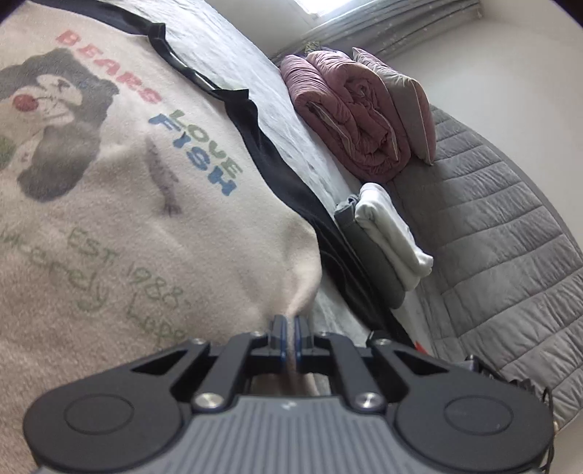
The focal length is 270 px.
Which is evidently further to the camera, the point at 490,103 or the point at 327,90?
the point at 490,103

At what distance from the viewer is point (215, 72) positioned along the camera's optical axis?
331mm

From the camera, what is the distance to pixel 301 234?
22.6 cm

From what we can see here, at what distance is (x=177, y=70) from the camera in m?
0.211

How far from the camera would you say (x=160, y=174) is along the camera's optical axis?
0.134 m

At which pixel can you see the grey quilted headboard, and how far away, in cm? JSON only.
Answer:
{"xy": [502, 237], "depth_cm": 68.4}

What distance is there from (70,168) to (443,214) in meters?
0.980

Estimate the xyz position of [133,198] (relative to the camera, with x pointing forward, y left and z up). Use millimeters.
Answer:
(112, 73, 28)

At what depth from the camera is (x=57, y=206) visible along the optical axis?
7.5 centimetres

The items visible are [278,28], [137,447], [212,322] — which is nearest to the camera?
[137,447]

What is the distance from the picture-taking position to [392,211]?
0.502 metres

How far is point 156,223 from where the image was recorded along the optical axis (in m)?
0.118

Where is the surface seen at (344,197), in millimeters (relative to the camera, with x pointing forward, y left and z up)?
(581, -122, 130)

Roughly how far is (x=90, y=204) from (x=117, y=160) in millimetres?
33

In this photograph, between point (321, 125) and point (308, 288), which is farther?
point (321, 125)

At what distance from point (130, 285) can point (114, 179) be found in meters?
0.053

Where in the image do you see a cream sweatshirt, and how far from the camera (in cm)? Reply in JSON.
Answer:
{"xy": [120, 204], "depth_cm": 10.4}

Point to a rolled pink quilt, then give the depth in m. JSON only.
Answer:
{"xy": [346, 120], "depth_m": 0.832}

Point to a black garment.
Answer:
[269, 153]

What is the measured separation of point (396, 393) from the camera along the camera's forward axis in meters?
0.069

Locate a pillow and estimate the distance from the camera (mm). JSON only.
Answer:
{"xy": [405, 106], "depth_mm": 801}

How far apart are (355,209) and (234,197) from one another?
28.7 centimetres
